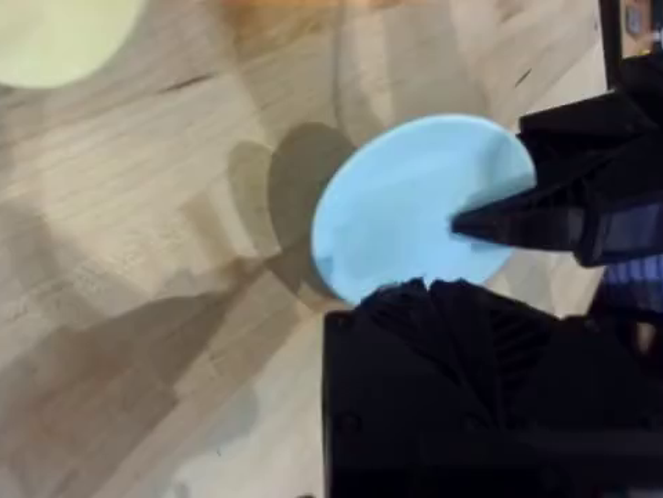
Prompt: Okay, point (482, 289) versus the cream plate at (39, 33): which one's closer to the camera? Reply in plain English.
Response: Out of point (482, 289) and the cream plate at (39, 33), closest to the camera is the cream plate at (39, 33).

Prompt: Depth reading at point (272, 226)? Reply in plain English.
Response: From where the picture was taken, point (272, 226) is about 25.6 centimetres away.

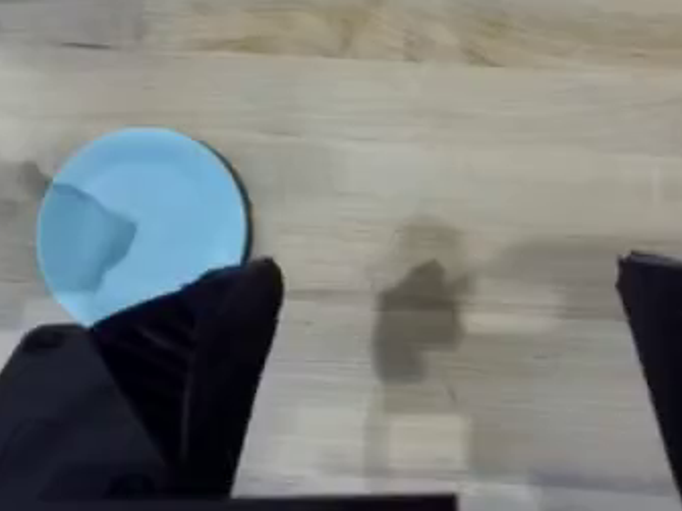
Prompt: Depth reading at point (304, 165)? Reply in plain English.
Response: From where the picture was taken, point (304, 165) is about 41.7 centimetres away.

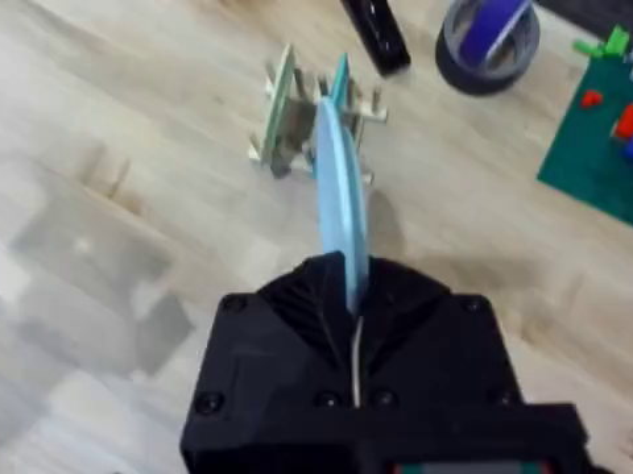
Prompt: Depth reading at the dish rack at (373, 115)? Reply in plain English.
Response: From where the picture was taken, the dish rack at (373, 115) is about 48.4 centimetres away.

